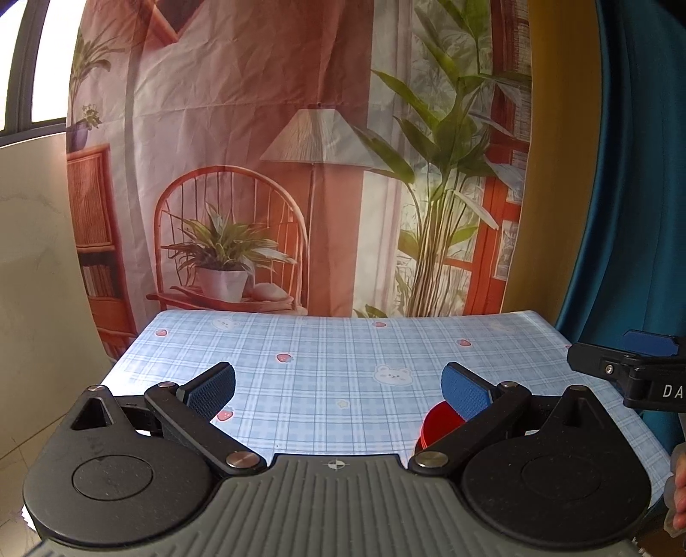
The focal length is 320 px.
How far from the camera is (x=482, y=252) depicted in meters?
0.66

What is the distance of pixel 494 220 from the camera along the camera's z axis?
633mm

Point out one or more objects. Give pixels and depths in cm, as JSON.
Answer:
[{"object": "blue plaid cloth", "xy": [343, 343], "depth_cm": 56.1}, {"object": "printed backdrop", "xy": [300, 172], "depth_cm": 60.9}]

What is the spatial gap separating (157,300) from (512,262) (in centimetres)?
88.5

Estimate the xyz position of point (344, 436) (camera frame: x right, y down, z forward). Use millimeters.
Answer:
(10, 183, 370)

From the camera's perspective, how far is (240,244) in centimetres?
67.6

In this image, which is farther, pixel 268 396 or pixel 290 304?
pixel 290 304

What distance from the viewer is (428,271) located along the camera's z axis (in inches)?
27.29

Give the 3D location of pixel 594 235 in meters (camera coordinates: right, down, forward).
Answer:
(0.653, -0.135, 0.609)

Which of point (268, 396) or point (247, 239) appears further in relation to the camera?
point (247, 239)

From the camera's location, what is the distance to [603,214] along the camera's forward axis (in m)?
0.57

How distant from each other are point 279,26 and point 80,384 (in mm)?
1241

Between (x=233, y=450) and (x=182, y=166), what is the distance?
27.14 inches

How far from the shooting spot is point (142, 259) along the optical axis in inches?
27.54

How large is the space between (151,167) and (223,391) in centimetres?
67.9

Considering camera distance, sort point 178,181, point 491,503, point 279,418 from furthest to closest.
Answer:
1. point 178,181
2. point 279,418
3. point 491,503

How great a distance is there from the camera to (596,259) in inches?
24.29

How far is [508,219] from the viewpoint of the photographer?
0.63 meters
